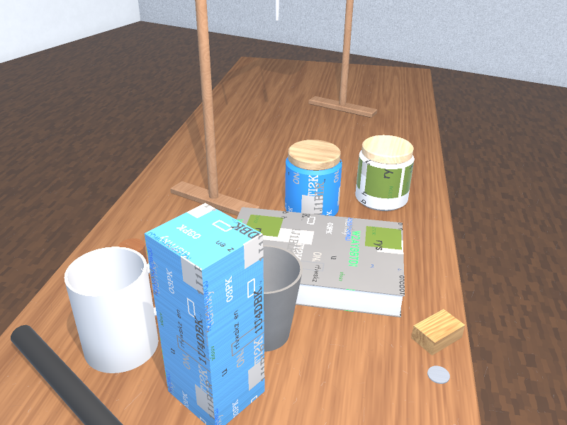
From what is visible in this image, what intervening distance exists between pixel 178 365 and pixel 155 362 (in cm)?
9.2

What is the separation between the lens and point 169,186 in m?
0.95

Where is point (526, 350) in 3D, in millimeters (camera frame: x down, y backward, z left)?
(392, -1545, -689)

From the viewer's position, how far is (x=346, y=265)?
706 mm

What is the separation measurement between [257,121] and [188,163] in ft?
0.78

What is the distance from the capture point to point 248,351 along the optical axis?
1.716 feet

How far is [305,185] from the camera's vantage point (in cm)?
81.6

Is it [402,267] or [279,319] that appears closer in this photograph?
[279,319]

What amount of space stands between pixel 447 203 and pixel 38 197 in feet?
6.03

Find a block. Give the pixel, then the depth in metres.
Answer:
[437, 331], 0.625 metres

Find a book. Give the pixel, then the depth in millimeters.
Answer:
(339, 258), 718 millimeters

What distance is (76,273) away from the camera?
1.930 feet

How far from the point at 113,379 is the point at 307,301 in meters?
0.25

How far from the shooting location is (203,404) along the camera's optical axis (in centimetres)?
52.6

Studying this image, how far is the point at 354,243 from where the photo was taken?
0.75m

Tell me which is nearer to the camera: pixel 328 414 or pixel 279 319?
pixel 328 414

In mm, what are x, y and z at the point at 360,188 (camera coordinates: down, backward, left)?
(-40, -887, -125)

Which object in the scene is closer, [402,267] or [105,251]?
[105,251]

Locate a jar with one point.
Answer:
(384,172)

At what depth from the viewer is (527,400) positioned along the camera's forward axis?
1.40 m

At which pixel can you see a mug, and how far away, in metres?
[113,316], 0.555 metres
